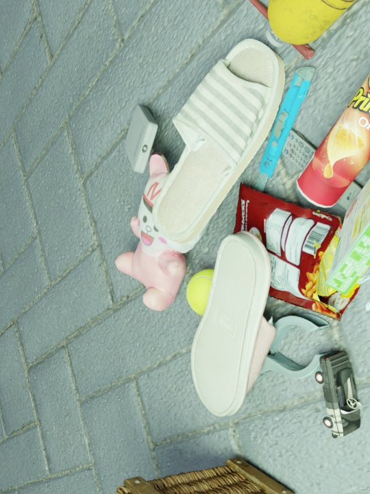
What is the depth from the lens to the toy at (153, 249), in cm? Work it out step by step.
Opposite edges: (155, 153), (163, 310)
Real span parallel to the image plane ~ 22.6 cm
Span in the image = sqrt((163 - 155)**2 + (310 - 153)**2) = 157 px
Focal length ~ 630 px
Depth = focal length * real span / span in the image = 630 * 22.6 / 157 = 90.7 cm
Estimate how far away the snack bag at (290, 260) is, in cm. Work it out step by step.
Opposite edges: (240, 185), (339, 319)
Real span parallel to the image plane ~ 19.8 cm
Span in the image = sqrt((339 - 240)**2 + (319 - 185)**2) = 167 px
Depth = focal length * real span / span in the image = 630 * 19.8 / 167 = 74.7 cm
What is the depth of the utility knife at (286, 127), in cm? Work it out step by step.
Opposite edges: (308, 66), (255, 188)
Real span parallel to the image plane ~ 16.2 cm
Span in the image = sqrt((308 - 255)**2 + (188 - 66)**2) = 133 px
Depth = focal length * real span / span in the image = 630 * 16.2 / 133 = 76.7 cm
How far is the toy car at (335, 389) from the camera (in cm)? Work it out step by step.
Opposite edges: (330, 351), (346, 434)
Real span parallel to the image plane ~ 9.5 cm
Span in the image = sqrt((346 - 330)**2 + (434 - 351)**2) = 85 px
Depth = focal length * real span / span in the image = 630 * 9.5 / 85 = 70.4 cm
